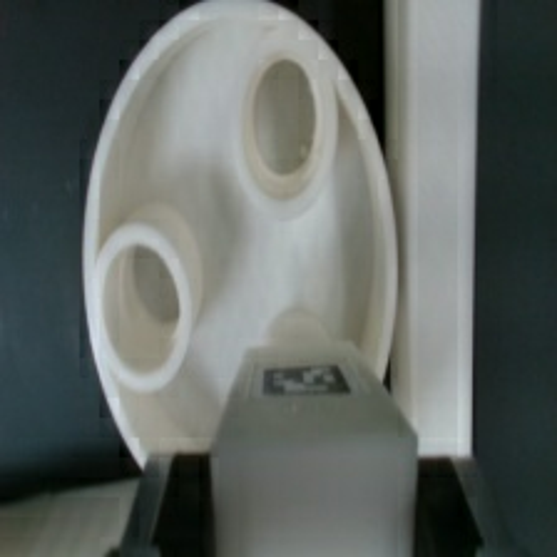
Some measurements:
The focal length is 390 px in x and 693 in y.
sensor-to-spot at pixel (145, 272) distance: 147 mm
the spot at pixel (182, 369) depth value: 157 mm
viewer distance to the spot at pixel (369, 287): 145 mm
larger camera distance the spot at pixel (279, 453) or the spot at pixel (38, 374): the spot at pixel (38, 374)
estimated 3D distance, the spot at pixel (145, 272) to the spot at pixel (38, 374): 62 mm
real distance the spot at pixel (369, 287) to the spot at pixel (356, 217): 15 mm
estimated depth of the spot at pixel (21, 88): 149 mm
distance the spot at pixel (21, 88) to the spot at pixel (182, 369): 86 mm
